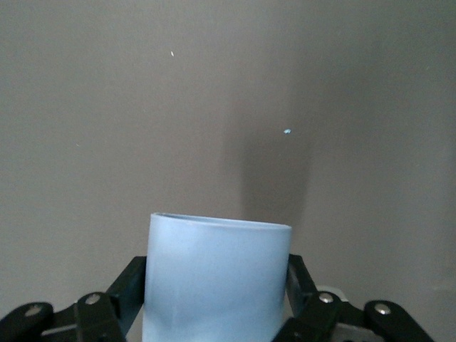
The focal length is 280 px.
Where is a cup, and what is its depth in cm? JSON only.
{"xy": [216, 271], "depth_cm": 11.3}
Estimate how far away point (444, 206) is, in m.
0.331
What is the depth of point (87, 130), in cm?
31.0
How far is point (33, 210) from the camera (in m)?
0.308
